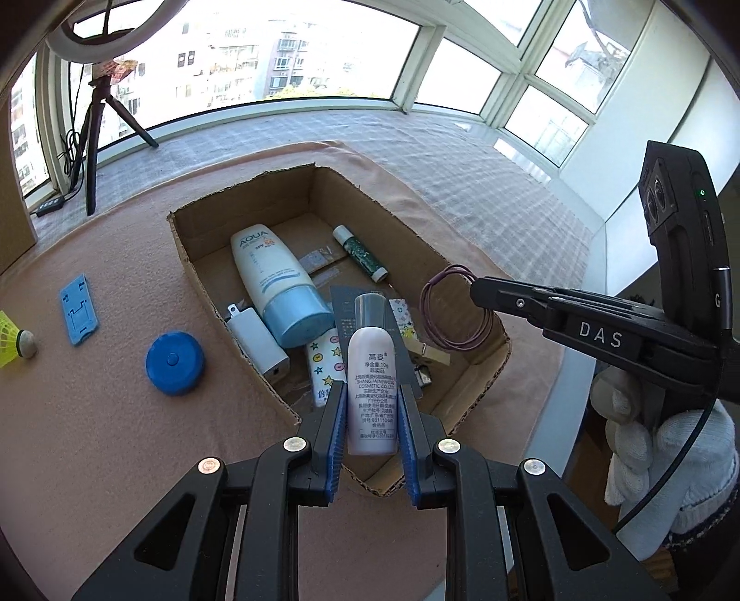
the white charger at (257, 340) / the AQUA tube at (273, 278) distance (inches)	2
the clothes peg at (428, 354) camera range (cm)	22
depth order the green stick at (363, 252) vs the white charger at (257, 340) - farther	green stick
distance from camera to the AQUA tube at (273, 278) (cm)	20
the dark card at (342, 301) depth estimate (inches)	9
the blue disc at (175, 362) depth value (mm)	172
